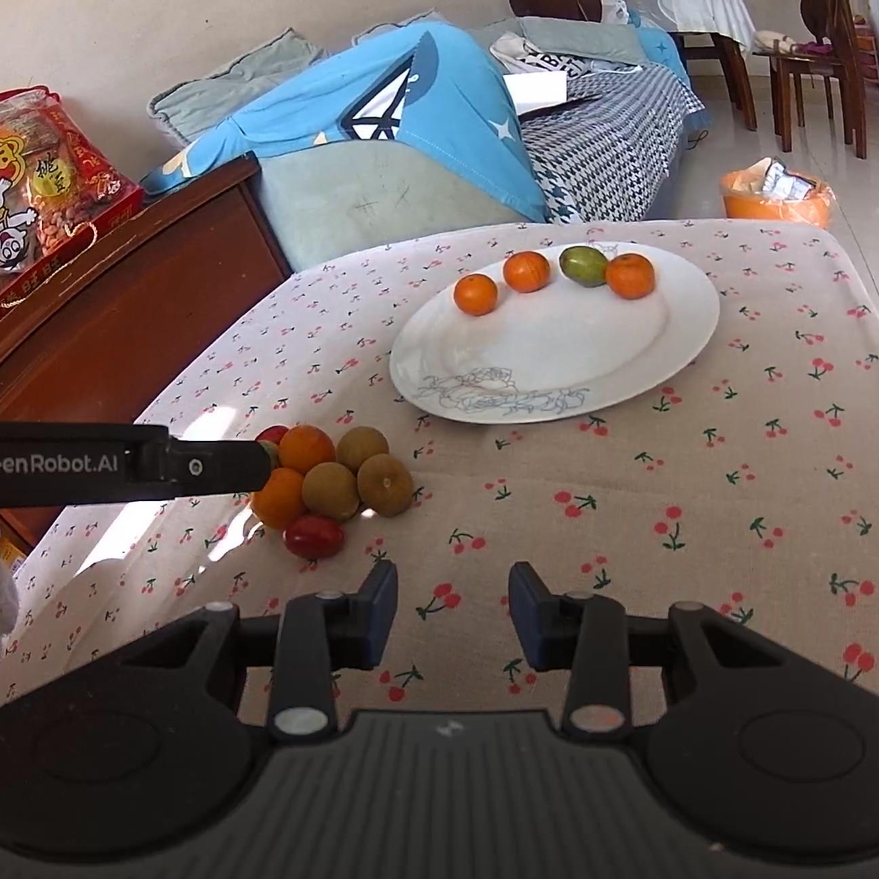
Q: Which of these two is further from the camera: the green fruit at (x=584, y=264), the smooth red tomato-like fruit at (x=314, y=535)?
A: The green fruit
Q: would the smooth red tomato-like fruit at (x=314, y=535) be more than 0.01 m across
A: Yep
Q: Tell me the distance between the white plate at (x=565, y=349) and the green fruit at (x=584, y=264).
A: 0.075 m
